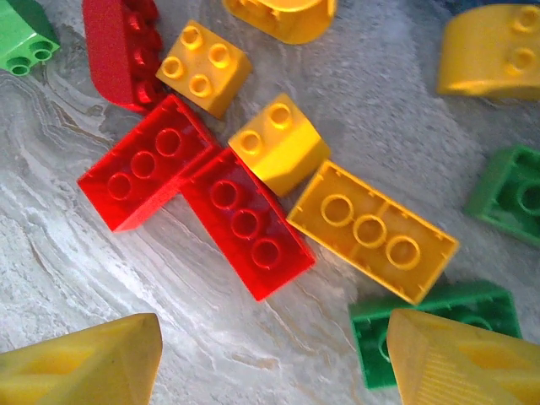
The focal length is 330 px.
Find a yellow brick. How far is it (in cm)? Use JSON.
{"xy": [205, 67], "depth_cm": 15.0}
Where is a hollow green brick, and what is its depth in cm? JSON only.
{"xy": [29, 41], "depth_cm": 17.0}
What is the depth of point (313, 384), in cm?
16.4
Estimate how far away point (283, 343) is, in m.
0.17
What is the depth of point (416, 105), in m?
0.15
